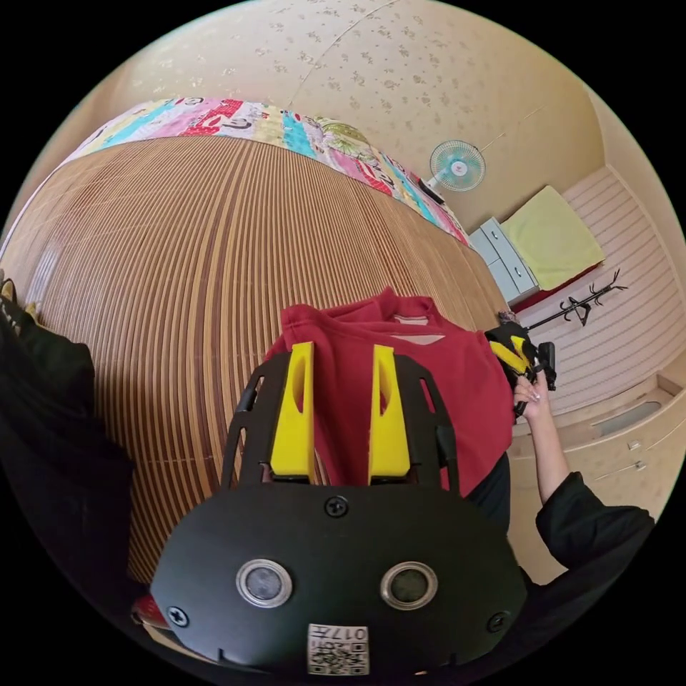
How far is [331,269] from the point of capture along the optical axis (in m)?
0.40

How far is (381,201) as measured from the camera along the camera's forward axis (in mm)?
732

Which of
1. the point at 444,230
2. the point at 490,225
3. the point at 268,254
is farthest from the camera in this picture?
the point at 490,225

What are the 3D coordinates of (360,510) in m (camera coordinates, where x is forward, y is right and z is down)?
(0.046, 0.004, 0.045)

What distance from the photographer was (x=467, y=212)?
199.8 cm

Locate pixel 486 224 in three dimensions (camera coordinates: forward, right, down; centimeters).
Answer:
(208.5, 199.2, -177.8)

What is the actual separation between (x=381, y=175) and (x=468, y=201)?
5.803 ft

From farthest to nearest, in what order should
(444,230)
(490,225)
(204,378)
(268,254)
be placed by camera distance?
(490,225), (444,230), (268,254), (204,378)

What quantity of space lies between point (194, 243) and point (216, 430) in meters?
0.30

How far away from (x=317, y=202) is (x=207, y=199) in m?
0.30

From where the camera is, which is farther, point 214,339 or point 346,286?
point 346,286

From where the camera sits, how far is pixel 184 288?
0.753 feet

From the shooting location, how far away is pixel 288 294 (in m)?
0.32

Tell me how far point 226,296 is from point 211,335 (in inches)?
2.59

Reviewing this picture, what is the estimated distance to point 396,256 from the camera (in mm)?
575

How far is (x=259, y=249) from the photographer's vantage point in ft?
1.05

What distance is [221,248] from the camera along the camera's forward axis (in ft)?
0.92

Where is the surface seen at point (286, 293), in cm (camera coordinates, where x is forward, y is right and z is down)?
(32.0, -9.7, -9.5)

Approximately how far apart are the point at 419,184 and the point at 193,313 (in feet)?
6.77

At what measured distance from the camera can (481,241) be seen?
2.21 meters

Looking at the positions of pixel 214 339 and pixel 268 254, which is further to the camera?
pixel 268 254

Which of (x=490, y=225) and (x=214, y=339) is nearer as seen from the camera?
(x=214, y=339)

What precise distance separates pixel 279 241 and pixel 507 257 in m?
2.97
